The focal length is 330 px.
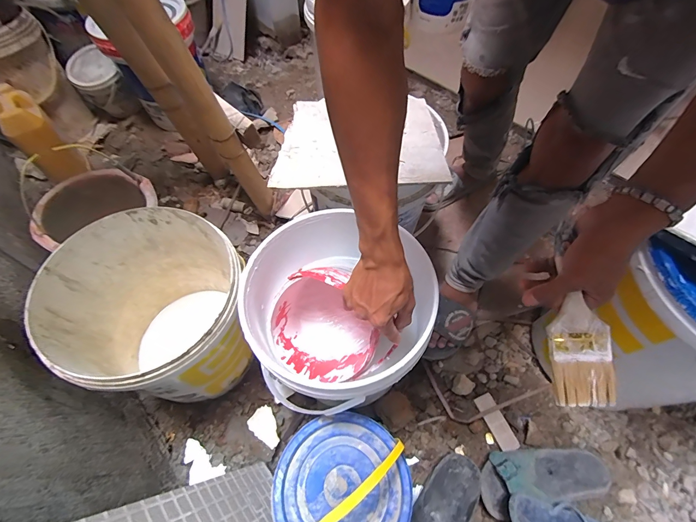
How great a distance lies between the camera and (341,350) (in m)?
0.65

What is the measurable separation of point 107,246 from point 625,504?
109.2cm

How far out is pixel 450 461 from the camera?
65.2 centimetres

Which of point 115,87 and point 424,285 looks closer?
point 424,285

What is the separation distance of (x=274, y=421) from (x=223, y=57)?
150.7 centimetres

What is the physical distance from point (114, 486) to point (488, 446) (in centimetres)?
66.9

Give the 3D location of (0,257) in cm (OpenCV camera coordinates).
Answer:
(-67.3, -0.7, 64.7)

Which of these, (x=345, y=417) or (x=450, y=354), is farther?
(x=450, y=354)

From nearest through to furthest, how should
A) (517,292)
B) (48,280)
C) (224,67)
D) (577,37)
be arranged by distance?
1. (48,280)
2. (517,292)
3. (577,37)
4. (224,67)

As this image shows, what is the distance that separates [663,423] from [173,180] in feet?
4.98

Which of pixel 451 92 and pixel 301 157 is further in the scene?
pixel 451 92

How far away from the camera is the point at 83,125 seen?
1252mm

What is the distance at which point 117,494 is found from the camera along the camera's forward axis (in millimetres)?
480

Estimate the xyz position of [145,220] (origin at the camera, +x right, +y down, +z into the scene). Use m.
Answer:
(-0.379, -0.075, 0.625)

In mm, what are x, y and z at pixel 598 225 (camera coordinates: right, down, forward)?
(262, -37, 348)

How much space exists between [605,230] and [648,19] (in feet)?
0.73

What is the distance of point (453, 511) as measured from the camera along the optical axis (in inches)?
23.73

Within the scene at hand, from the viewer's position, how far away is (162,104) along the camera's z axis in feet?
2.82

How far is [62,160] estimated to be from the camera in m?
1.15

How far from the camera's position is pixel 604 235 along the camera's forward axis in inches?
13.49

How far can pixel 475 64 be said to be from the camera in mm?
564

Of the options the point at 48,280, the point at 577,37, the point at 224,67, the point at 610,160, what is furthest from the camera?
the point at 224,67

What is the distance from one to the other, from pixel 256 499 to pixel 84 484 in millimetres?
243
